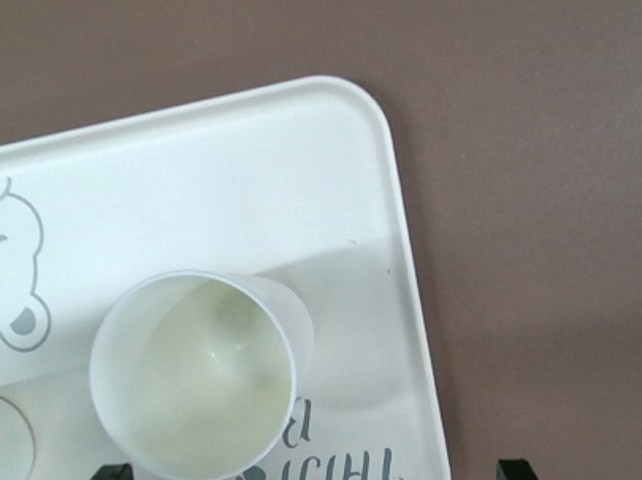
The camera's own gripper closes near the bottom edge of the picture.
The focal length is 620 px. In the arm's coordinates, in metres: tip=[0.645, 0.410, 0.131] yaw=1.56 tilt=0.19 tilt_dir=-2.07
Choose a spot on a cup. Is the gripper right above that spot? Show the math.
Cup: pixel (198, 352)
Going straight down, the gripper lands at: (375, 366)
Offset right in the image ≈ -0.084 m
Offset up in the image ≈ 0.006 m
Image right, in the arm's axes = (cos(yaw), sin(yaw)) = (cos(1.56), sin(1.56)) = (0.011, 1.000)
Image up, in the arm's axes = (-sin(yaw), cos(yaw)) = (-1.000, 0.011)
Move = offset right × image right + offset up × image up = -0.084 × (0.011, 1.000) + 0.006 × (-1.000, 0.011) = (-0.007, -0.084) m
New position = tip + move = (0.645, 0.410) + (-0.007, -0.084) = (0.638, 0.326) m
Distance to move = √((-0.007)² + (-0.084)²) = 0.084 m
Lined up (within 0.02 m)? 0.084 ≥ 0.02, so no
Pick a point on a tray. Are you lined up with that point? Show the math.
Tray: pixel (268, 181)
Going straight down, the gripper lands at: (375, 366)
Offset right in the image ≈ -0.049 m
Offset up in the image ≈ 0.087 m
Image right, in the arm's axes = (cos(yaw), sin(yaw)) = (cos(1.56), sin(1.56)) = (0.011, 1.000)
Image up, in the arm's axes = (-sin(yaw), cos(yaw)) = (-1.000, 0.011)
Move = offset right × image right + offset up × image up = -0.049 × (0.011, 1.000) + 0.087 × (-1.000, 0.011) = (-0.088, -0.048) m
New position = tip + move = (0.645, 0.410) + (-0.088, -0.048) = (0.557, 0.362) m
Distance to move = √((-0.088)² + (-0.048)²) = 0.100 m
Lined up (within 0.02 m)? 0.100 ≥ 0.02, so no
